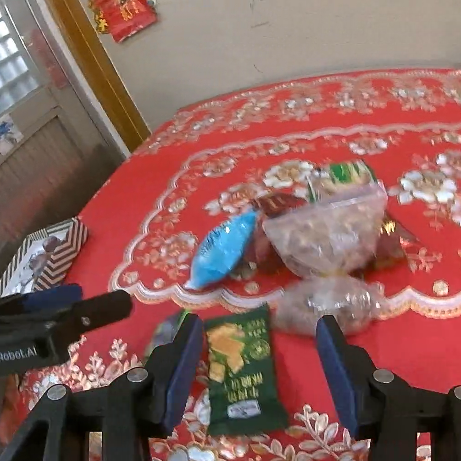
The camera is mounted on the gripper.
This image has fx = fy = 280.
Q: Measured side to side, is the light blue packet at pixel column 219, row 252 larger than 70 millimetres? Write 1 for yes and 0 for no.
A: 0
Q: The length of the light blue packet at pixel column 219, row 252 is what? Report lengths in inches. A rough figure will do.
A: About 3 inches
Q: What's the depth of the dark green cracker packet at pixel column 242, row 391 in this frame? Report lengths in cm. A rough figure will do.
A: About 17 centimetres
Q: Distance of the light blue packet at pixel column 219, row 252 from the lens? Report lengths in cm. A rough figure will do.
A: About 23 centimetres
